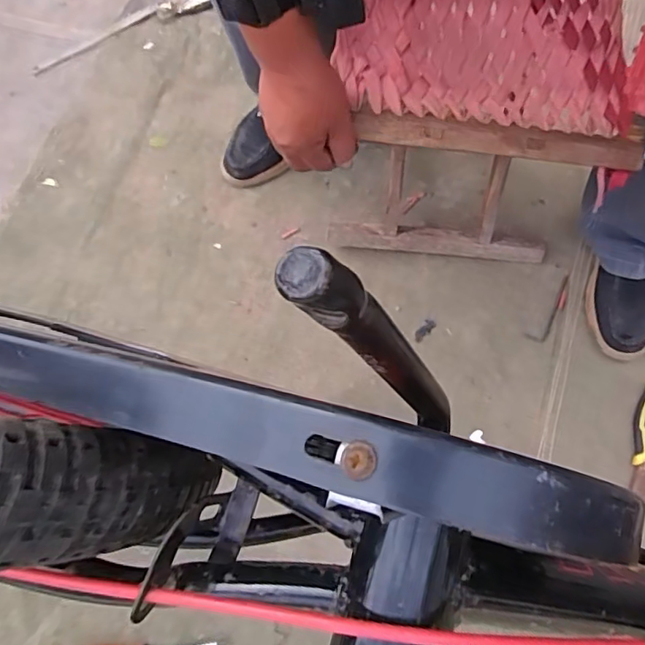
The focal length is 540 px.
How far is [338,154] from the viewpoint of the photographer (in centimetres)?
50.8

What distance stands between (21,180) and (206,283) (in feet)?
1.230

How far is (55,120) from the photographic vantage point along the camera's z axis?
951 mm

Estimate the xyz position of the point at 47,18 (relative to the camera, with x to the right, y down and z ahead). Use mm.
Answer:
(-514, -572, 1033)

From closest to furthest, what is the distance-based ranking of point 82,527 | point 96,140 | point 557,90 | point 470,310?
point 82,527
point 557,90
point 470,310
point 96,140

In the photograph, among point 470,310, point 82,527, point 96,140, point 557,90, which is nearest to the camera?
point 82,527

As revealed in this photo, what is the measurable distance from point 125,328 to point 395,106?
20.79 inches

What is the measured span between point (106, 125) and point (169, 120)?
11.5 cm

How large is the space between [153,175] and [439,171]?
18.19 inches

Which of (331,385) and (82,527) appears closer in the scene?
(82,527)

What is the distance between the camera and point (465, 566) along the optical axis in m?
0.216

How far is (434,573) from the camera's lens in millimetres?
213

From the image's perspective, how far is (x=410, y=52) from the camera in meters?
0.536

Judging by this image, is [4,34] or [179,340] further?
[4,34]

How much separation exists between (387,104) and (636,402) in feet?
1.713

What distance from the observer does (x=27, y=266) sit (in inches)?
34.27

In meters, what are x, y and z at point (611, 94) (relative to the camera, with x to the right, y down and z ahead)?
(0.292, -0.231, 0.511)

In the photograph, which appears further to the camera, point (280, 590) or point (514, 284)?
point (514, 284)

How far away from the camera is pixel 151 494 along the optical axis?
24.8cm

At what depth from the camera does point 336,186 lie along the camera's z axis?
851mm

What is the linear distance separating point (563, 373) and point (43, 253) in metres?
0.799

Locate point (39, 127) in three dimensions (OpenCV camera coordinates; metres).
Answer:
(-0.479, -0.334, 0.948)

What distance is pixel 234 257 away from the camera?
84.1cm
